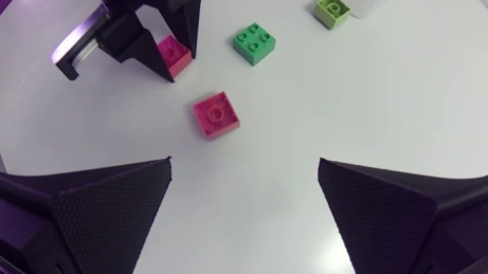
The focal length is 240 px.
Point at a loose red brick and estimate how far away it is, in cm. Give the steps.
Pixel: (215, 114)
Opposite edges: (206, 99), (224, 134)
Span in the image = √((224 − 206)² + (134 − 99)²) = 39 px
Actual span ≈ 3.5 cm
Depth = focal length × actual span / span in the image = 240 × 3.5 / 39 = 21.5 cm
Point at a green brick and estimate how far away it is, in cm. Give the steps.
Pixel: (254, 41)
Opposite edges: (240, 29), (266, 56)
Span in the image = √((266 − 240)² + (56 − 29)²) = 37 px
Actual span ≈ 3.7 cm
Depth = focal length × actual span / span in the image = 240 × 3.7 / 37 = 24.0 cm
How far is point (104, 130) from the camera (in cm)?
22.0
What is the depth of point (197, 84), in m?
0.239
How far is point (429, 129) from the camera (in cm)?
22.6
